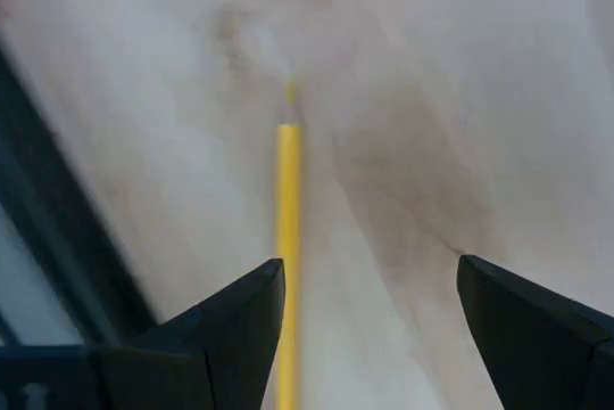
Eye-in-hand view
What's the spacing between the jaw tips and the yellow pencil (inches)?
Close to 2.2 inches.
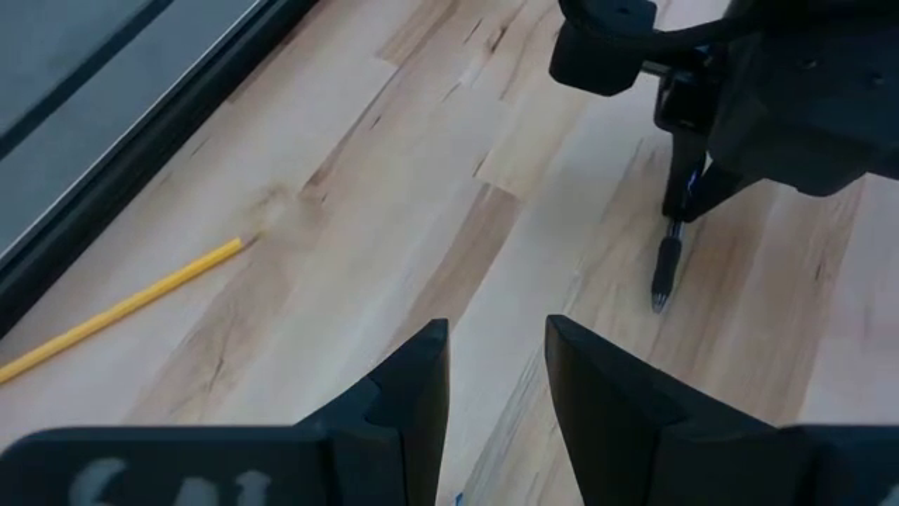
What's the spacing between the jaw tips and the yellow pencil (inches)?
Close to 10.6 inches.
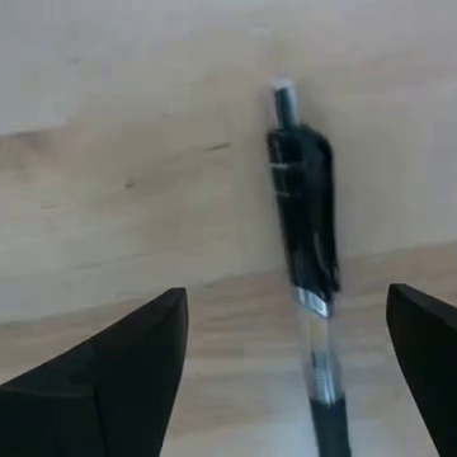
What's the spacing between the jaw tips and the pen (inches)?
Close to 1.5 inches.
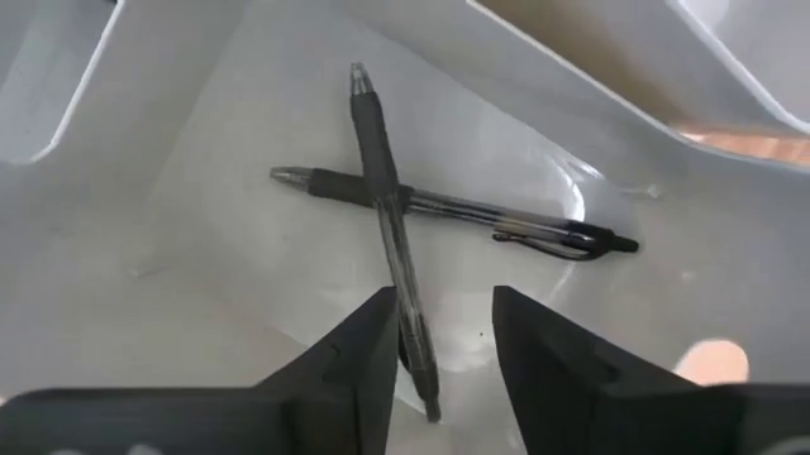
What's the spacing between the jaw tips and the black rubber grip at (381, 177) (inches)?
Close to 2.2 inches.
